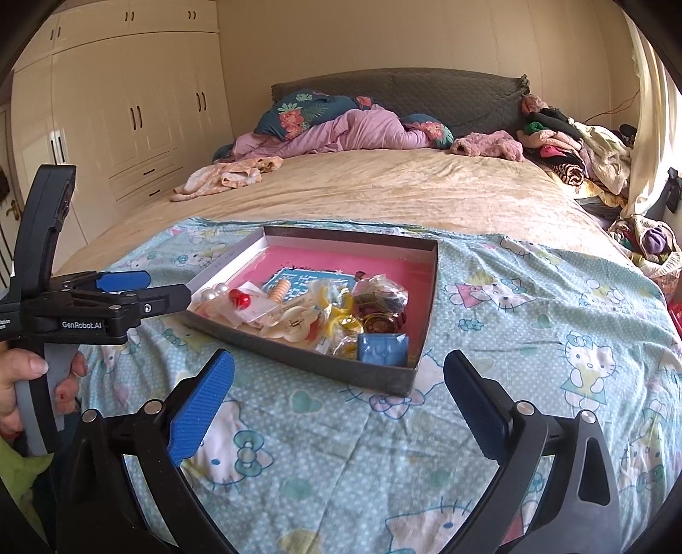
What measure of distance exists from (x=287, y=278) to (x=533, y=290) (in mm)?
347

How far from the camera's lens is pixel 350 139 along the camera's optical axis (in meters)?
1.338

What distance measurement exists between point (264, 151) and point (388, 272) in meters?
1.335

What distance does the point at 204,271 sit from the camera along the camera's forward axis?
343mm

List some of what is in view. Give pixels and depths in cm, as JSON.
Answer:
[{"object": "bag", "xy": [341, 307], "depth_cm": 25.1}, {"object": "small blue box", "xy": [382, 350], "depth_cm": 21.0}, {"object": "cream hair clip", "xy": [293, 324], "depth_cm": 26.3}]

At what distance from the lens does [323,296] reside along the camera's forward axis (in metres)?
0.251

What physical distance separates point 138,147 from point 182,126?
0.544 meters

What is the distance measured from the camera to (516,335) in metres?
0.235

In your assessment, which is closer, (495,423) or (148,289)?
(495,423)

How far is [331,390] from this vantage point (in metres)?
0.219

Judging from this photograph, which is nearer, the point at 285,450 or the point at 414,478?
the point at 414,478

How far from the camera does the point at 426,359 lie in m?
0.237

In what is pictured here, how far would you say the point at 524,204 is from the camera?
0.567 m

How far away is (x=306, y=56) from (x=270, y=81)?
18.35 inches

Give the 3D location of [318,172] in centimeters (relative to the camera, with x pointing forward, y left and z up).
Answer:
(94.5, 7.9, 41.2)

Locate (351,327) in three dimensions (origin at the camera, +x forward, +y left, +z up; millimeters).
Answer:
(239, -12, -44)

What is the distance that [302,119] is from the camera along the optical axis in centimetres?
125.0

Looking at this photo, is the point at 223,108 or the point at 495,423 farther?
the point at 223,108
